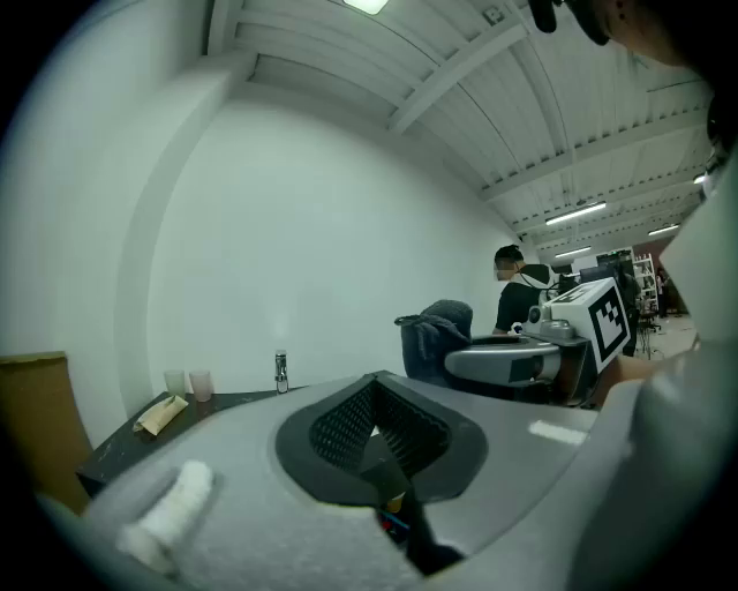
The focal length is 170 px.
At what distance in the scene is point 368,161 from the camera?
107.7 centimetres

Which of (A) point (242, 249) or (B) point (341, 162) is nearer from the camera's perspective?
(A) point (242, 249)

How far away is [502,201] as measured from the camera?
2.35 metres

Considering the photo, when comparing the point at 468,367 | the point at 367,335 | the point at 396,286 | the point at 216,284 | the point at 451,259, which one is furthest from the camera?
the point at 451,259

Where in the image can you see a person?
(519,290)

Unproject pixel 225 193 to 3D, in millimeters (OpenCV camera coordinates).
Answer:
(-647, -441, 577)

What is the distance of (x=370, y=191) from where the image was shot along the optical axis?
1.03m

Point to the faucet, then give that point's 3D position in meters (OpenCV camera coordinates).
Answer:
(279, 371), at (-0.326, 0.281, 0.549)

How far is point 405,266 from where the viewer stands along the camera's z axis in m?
1.08

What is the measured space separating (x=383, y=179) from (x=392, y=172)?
166 mm

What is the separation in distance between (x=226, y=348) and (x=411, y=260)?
42.67 inches

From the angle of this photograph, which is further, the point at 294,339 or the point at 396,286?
the point at 396,286

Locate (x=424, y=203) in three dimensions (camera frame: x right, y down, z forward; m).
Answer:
(0.454, -0.749, 1.340)

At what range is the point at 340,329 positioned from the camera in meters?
0.79

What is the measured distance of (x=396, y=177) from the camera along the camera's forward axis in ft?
3.96

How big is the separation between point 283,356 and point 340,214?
2.447 feet

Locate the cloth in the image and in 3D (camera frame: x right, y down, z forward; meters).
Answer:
(437,336), at (0.057, 0.037, 0.140)

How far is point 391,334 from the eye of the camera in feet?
3.09

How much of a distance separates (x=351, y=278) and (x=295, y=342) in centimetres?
39.4

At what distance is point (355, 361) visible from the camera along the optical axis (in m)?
0.80
